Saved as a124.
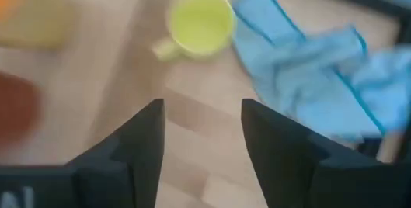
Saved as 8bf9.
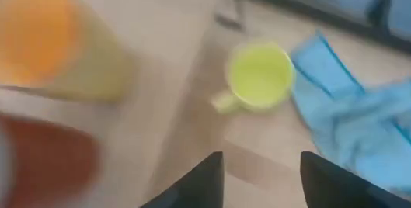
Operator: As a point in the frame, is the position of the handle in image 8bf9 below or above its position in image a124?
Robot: Below.
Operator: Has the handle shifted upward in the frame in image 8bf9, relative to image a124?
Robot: No.
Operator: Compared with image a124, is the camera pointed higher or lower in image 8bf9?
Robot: Higher.
